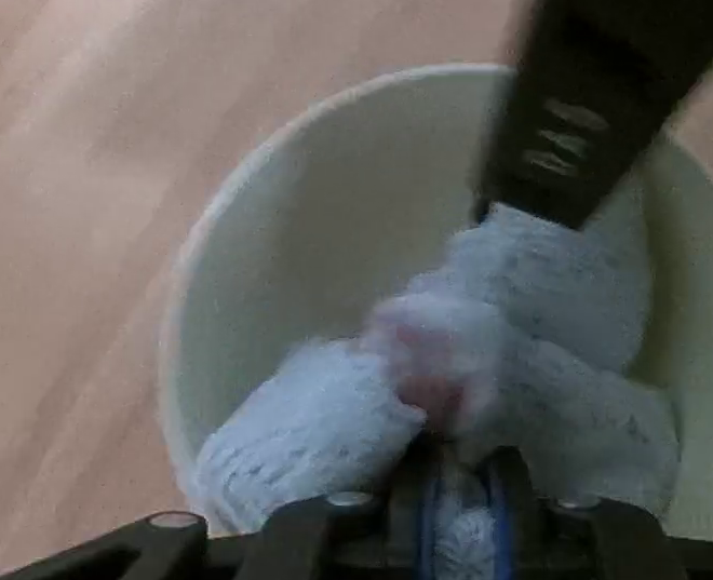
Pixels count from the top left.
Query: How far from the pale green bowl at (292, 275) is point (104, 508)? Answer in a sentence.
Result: The segment joining point (104, 508) and the pale green bowl at (292, 275) has a length of 107mm.
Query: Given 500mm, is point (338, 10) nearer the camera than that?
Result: yep
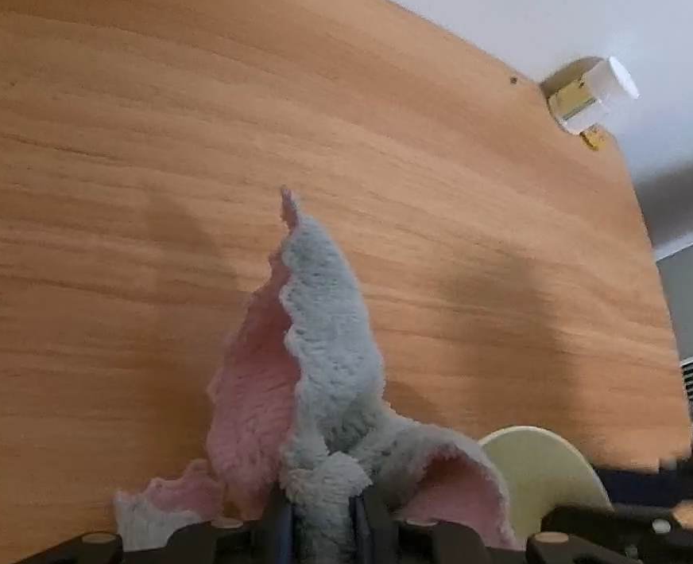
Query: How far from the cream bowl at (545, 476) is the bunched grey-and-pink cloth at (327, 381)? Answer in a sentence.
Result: The segment joining the bunched grey-and-pink cloth at (327, 381) and the cream bowl at (545, 476) has a length of 112mm.
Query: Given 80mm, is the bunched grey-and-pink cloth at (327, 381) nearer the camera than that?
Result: nope
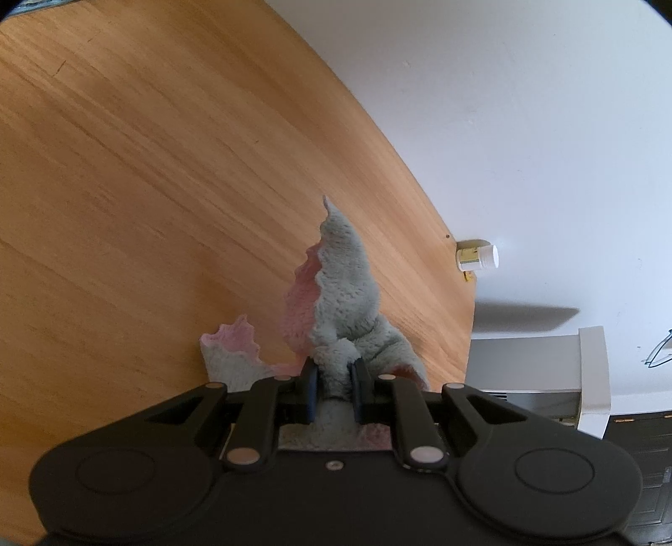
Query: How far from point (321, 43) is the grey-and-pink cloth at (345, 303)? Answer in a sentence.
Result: The segment joining the grey-and-pink cloth at (345, 303) and point (321, 43) has a length of 289mm.
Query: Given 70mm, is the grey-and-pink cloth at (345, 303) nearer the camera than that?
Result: nope
